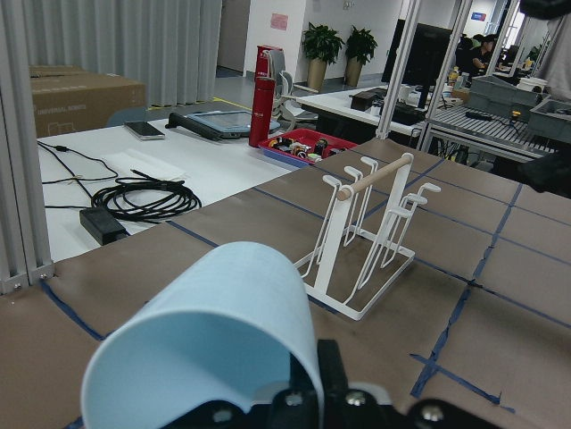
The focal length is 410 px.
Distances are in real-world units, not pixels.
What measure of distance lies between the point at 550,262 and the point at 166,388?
87.7cm

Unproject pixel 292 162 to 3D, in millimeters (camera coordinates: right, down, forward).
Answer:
(14, -166, 1273)

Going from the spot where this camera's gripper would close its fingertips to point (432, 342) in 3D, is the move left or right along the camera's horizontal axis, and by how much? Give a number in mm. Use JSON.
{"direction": "right", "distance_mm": 182}

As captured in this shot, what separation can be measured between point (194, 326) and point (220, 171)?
0.996 metres

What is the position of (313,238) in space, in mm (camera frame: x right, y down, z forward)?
(47, 40, 757)

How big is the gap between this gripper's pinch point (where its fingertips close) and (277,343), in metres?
0.036

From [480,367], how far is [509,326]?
0.408ft

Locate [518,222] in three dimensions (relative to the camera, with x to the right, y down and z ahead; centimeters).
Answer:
(55.0, 1.4, 98.4)

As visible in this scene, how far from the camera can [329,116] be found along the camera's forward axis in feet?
7.182

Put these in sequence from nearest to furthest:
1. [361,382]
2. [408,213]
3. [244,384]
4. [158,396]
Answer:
1. [158,396]
2. [244,384]
3. [361,382]
4. [408,213]

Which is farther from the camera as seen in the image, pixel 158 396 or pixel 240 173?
pixel 240 173

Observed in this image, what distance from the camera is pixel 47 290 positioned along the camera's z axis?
520mm

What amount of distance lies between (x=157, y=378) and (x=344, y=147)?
1361 mm

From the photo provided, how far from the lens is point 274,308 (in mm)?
134

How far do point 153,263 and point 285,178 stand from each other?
455 millimetres

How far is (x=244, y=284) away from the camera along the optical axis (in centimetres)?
14.1

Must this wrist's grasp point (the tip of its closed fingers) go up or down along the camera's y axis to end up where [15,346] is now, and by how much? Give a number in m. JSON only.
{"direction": "down", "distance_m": 0.082}

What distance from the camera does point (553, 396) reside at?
50.5 cm

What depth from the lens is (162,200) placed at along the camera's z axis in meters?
0.910

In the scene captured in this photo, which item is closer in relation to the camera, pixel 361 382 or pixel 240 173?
pixel 361 382

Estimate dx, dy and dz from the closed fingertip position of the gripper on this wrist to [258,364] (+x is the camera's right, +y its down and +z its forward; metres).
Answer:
(-0.026, 0.009, 0.027)

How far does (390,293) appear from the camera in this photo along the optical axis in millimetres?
644

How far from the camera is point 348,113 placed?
6.874ft

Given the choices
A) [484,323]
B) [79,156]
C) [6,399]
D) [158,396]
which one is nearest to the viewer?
[158,396]

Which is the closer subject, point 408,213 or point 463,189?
point 408,213

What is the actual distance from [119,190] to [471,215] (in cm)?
81.5

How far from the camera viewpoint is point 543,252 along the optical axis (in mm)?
858
